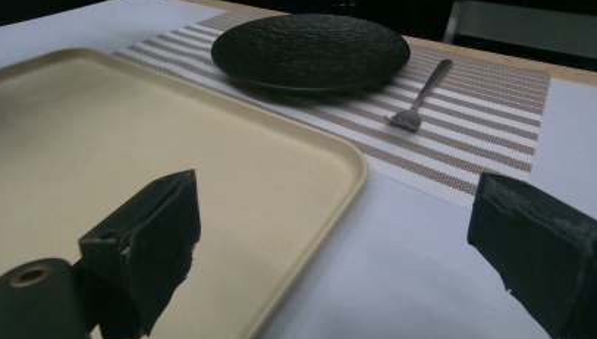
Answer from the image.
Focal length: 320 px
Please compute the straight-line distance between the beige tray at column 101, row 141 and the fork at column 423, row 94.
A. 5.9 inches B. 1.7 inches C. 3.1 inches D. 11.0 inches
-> D
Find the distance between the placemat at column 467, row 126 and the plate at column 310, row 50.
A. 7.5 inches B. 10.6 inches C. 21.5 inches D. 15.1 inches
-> A
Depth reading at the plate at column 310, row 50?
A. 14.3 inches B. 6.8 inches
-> A
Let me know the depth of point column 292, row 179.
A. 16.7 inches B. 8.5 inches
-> B
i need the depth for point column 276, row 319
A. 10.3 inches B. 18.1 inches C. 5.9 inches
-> C
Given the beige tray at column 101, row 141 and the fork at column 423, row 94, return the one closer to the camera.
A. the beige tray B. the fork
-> A
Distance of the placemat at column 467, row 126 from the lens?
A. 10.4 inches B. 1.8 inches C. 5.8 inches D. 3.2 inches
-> A
